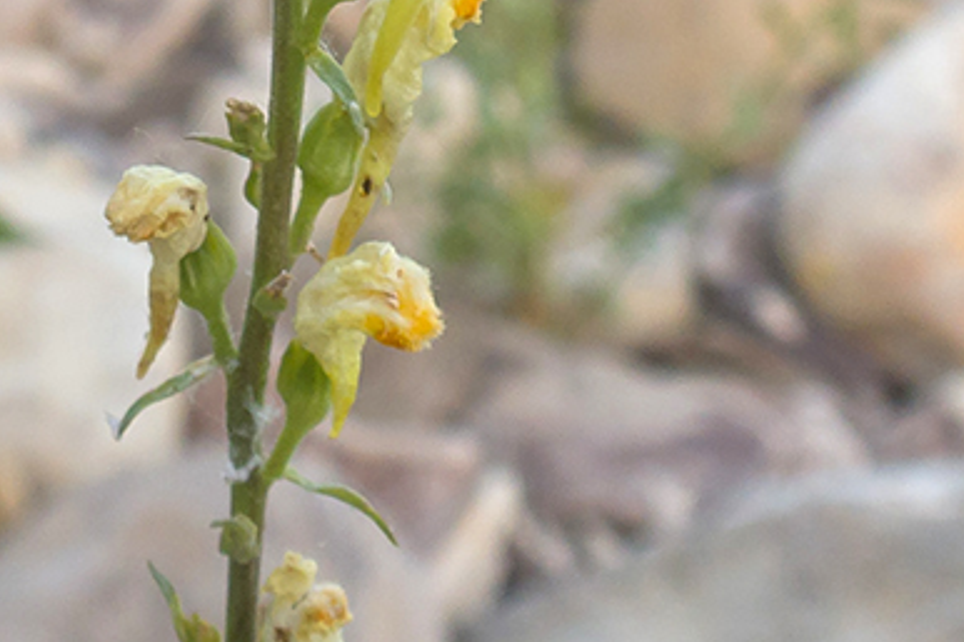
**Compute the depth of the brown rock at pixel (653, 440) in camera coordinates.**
Roughly 30.5 in.

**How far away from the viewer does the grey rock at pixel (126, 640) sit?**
I'd estimate 26.8 in.

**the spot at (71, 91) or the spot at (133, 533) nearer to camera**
That would be the spot at (133, 533).

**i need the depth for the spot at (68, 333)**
About 31.4 in.

